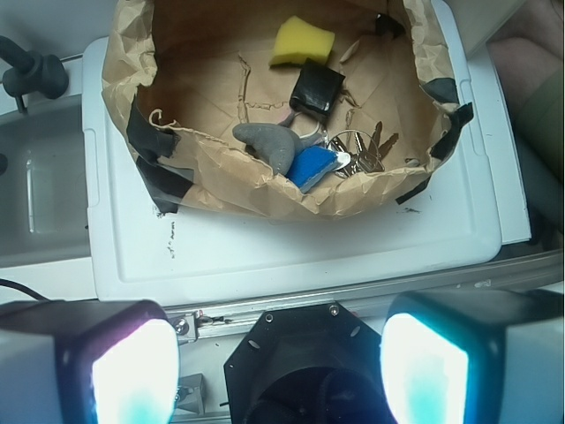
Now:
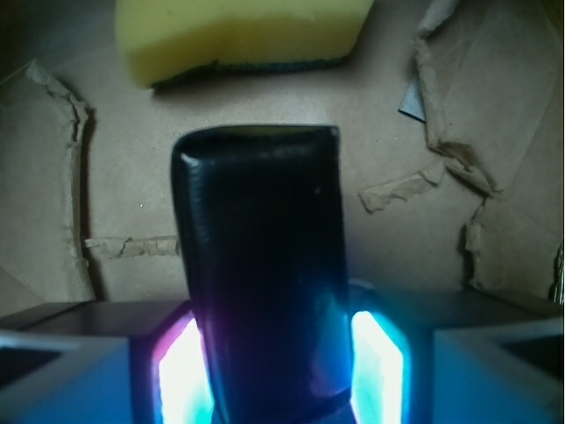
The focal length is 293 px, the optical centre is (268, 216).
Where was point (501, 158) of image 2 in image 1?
[360, 97]
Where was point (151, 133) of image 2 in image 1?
[266, 77]
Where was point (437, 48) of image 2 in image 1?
[346, 66]
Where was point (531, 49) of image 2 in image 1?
[376, 69]
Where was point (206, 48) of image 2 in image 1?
[289, 57]
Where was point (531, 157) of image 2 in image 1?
[370, 98]
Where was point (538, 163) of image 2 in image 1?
[372, 100]
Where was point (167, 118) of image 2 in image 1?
[271, 74]
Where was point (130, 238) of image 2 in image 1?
[256, 103]
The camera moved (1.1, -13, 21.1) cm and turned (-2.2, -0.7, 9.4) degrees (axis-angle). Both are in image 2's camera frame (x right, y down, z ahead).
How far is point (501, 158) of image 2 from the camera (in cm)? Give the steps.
Same point in image 1: (360, 97)
Lens distortion: too large to triangulate
Estimated depth ≈ 7.6 cm
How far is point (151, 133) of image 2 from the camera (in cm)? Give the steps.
Same point in image 1: (266, 77)
Lens distortion: small
Corrected for the turn = (266, 77) rotated by (2.2, 0.7, -9.4) degrees = (246, 65)
Disparity in x = 246 - 151 = 95 px
Pixels from centre = 246 - 268 = -22 px
Depth = (focal length * move right - pixels from centre * move ahead) / disparity = (293 * 1.1 - (-22) * 21.1) / 95 = (322.3 - (-464.2)) / 95 = 786.5 / 95 = 8.3 cm
